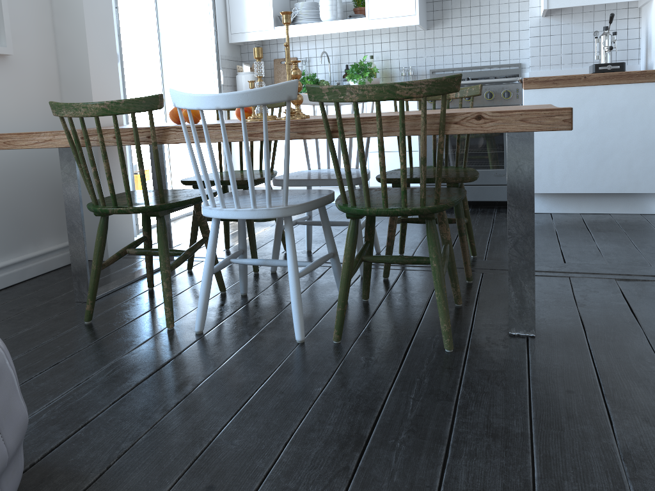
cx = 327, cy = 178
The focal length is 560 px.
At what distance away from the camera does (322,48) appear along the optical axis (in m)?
4.81

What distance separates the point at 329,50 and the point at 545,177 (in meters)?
2.12

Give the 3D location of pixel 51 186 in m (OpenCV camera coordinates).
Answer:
(-1.42, 0.04, 2.90)

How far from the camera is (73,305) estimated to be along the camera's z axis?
2.31m

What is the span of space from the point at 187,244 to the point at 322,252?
0.87 meters

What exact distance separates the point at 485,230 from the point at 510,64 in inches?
65.0

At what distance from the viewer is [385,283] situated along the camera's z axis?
2391 mm

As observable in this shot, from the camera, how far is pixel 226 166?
4432mm

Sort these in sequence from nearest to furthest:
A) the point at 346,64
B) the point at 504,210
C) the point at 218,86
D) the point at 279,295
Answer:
the point at 279,295 → the point at 504,210 → the point at 218,86 → the point at 346,64

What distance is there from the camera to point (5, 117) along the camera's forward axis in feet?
8.67

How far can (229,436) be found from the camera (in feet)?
4.31

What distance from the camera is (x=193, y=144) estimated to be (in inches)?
561

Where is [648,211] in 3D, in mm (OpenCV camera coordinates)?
(1990, 204, 3487)

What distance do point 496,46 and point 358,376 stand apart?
3424mm

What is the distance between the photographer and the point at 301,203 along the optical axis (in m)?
1.86

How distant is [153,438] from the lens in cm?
132

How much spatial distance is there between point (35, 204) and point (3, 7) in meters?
0.94

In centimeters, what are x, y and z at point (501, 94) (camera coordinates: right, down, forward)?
(116, -56, 378)

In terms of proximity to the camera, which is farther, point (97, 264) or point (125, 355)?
point (97, 264)

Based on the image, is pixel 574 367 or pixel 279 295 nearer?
pixel 574 367

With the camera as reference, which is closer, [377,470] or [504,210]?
[377,470]

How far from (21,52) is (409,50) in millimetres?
2865

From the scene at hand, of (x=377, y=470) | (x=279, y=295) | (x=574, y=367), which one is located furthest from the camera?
(x=279, y=295)
